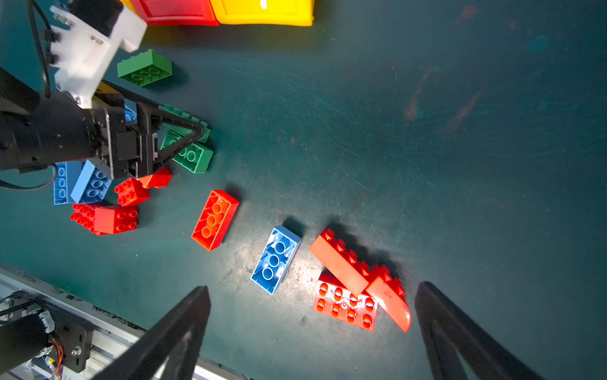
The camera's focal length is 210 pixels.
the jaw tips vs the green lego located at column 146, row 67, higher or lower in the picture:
Lower
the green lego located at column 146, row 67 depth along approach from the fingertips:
266 millimetres
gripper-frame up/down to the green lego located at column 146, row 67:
Up by 81 millimetres
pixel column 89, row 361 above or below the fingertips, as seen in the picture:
Below
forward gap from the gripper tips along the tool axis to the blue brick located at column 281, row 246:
126 millimetres
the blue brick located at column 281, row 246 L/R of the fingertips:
Left
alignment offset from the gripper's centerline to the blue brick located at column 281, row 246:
Left by 23 millimetres, then down by 90 millimetres
